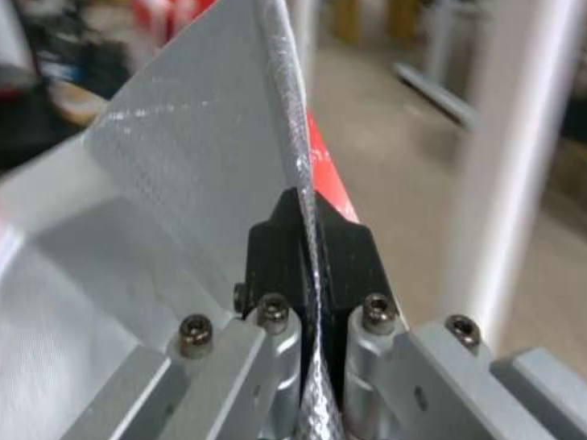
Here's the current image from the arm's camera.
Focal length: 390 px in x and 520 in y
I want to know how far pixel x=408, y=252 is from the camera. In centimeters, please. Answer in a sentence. The camera's distance to pixel x=408, y=252 comes out to 77.3cm.
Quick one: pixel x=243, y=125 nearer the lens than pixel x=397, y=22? Yes.
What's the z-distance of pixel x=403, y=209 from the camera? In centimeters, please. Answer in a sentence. From the lens, pixel x=403, y=209 is about 88.1cm away.
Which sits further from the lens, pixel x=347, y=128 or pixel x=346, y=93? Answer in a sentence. Comparing pixel x=347, y=128 and pixel x=346, y=93, the more distant object is pixel x=346, y=93.
